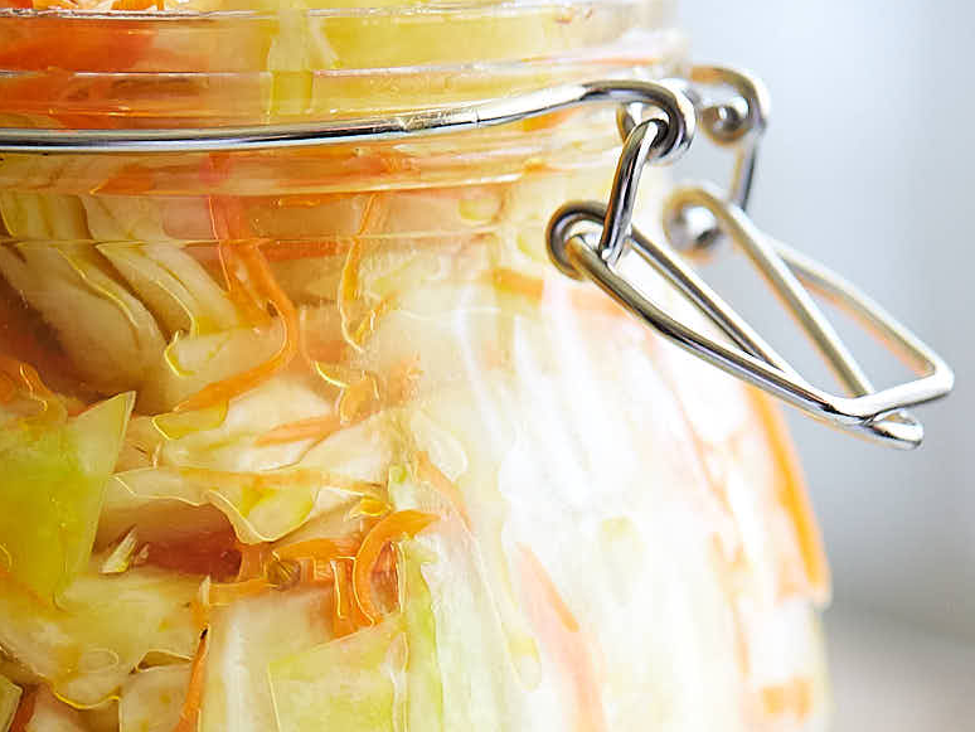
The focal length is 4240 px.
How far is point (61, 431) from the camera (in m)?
0.432
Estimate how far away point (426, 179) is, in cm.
43.6
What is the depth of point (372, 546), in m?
0.433
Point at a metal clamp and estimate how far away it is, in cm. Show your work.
Location: (774, 260)
Endpoints: (620, 155), (918, 441)
Size in pixels = √((918 - 620)² + (441 - 155)²) = 413 px
Real size ≈ 4.4 cm
Distance = focal length × real size / size in pixels = 4240 × 4.4 / 413 = 45.2 cm
